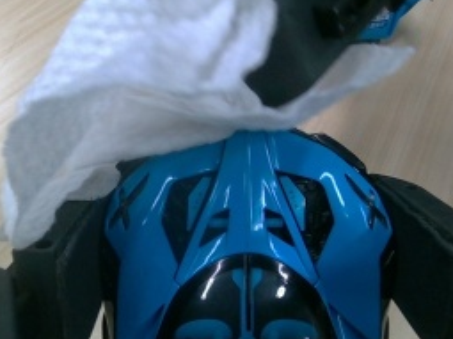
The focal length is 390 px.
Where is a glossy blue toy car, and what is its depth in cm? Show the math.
Location: (247, 226)
Opposite edges: (105, 260), (386, 260)
Size in the image = 386 - 105 = 281 px
Real size ≈ 5.7 cm
Distance from the camera = focal length · real size / size in the image = 390 · 5.7 / 281 = 7.9 cm
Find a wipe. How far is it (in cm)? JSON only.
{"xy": [137, 93], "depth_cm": 7.7}
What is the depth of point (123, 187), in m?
0.082
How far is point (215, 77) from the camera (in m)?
0.080
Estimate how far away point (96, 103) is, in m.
0.078
